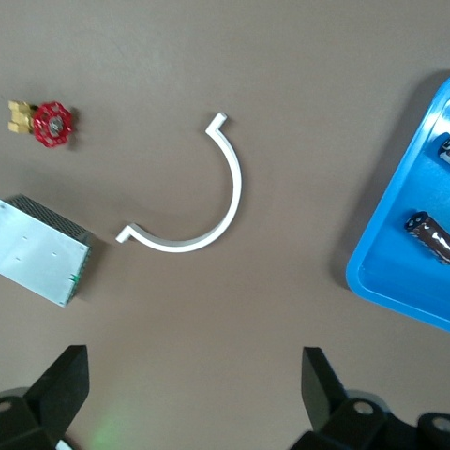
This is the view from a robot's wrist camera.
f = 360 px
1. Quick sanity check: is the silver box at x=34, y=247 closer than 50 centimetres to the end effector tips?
Yes
